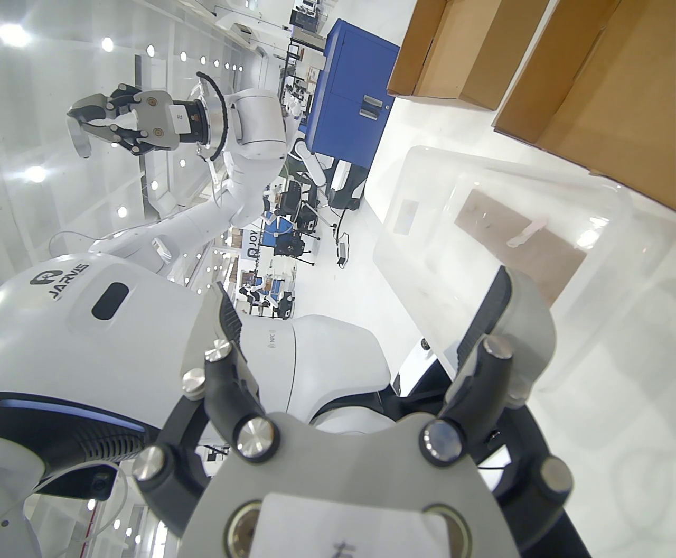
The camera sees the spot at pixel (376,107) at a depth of 1.37 meters.
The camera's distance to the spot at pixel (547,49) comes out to 0.24 meters.
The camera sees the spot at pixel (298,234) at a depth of 3.62 meters.
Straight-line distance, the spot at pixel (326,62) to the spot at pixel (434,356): 1.53 meters.
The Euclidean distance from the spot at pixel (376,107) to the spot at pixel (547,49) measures 1.30 meters.
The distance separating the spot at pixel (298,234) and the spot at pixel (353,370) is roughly 3.31 meters.
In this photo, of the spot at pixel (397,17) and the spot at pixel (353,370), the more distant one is the spot at pixel (397,17).
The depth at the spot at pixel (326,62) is 1.32 meters.
